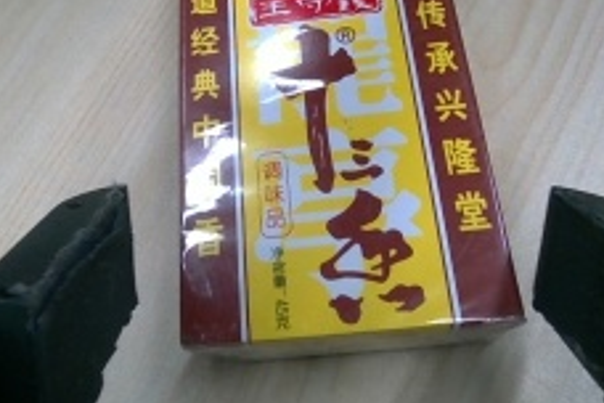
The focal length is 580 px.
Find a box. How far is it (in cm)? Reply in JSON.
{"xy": [345, 258], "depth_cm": 10.2}
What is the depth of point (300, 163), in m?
0.109
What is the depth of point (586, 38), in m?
0.140
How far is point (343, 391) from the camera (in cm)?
11.5
